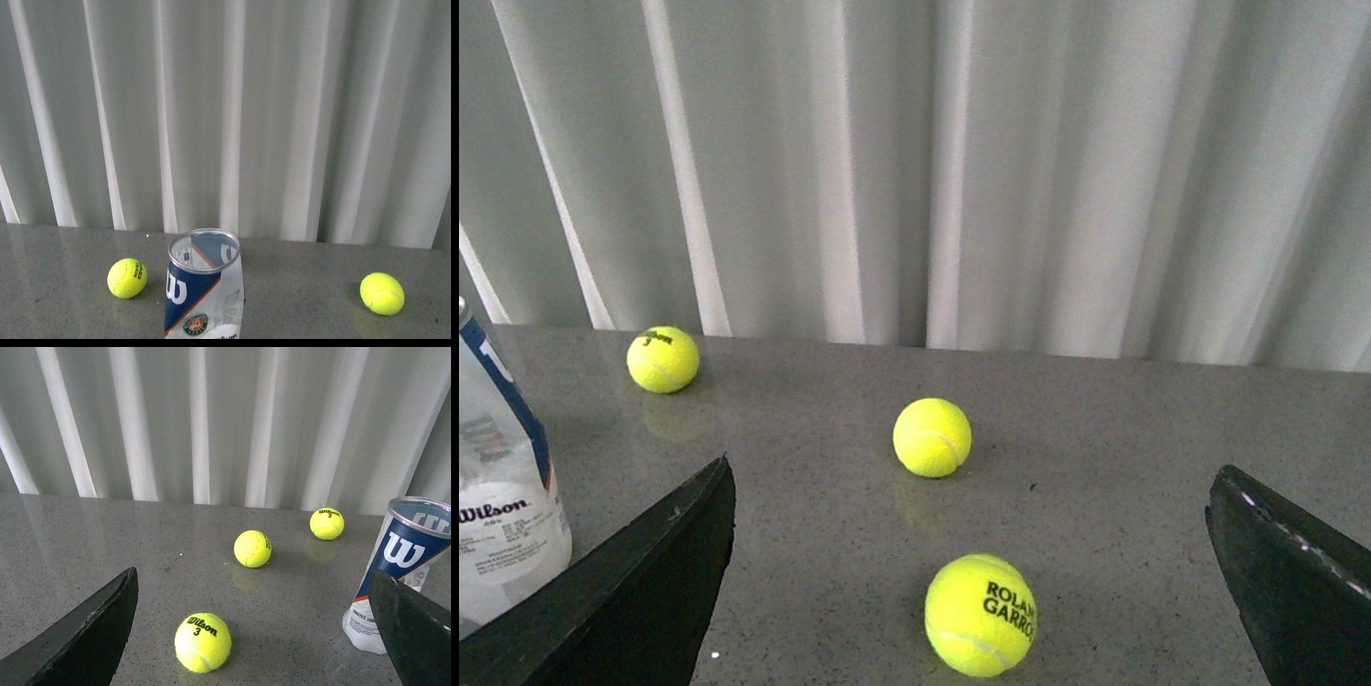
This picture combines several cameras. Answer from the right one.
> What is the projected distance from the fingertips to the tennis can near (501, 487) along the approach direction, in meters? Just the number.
0.162
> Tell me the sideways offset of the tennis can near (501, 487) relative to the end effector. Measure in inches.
left: 9.6
